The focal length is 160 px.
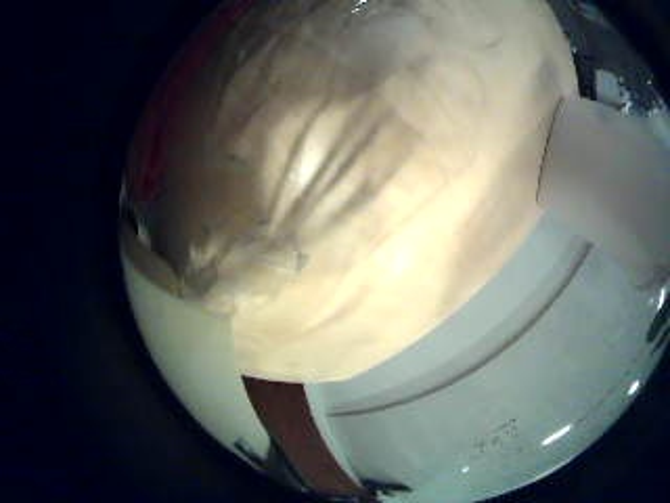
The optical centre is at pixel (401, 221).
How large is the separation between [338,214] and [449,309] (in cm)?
22.7

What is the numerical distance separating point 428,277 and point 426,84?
0.433ft

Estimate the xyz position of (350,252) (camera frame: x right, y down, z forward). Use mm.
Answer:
(-27, 16, 80)

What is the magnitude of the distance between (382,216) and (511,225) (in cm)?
16.3

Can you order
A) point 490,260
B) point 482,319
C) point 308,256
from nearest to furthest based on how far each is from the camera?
1. point 308,256
2. point 490,260
3. point 482,319

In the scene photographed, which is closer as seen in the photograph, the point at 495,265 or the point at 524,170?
the point at 524,170

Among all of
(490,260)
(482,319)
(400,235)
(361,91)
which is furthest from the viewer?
(482,319)

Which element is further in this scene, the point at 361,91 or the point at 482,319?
the point at 482,319

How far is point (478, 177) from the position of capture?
93 millimetres

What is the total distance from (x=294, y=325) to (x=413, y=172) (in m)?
0.137

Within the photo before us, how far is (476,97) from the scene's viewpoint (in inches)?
2.48

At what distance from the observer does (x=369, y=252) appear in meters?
0.086

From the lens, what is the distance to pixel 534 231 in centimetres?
53.6

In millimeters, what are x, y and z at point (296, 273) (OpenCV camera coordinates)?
(-56, 28, 71)

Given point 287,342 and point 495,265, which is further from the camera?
point 495,265

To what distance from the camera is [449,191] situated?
89mm

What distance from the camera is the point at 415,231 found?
93 mm

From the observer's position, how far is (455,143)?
0.073 meters

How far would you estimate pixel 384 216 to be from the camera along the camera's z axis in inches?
3.06

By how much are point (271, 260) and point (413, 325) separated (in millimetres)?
195

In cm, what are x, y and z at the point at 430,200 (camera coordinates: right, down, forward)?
(1.5, -1.2, 8.5)

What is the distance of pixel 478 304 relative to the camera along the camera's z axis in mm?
566

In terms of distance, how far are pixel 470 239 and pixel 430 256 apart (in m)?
0.042
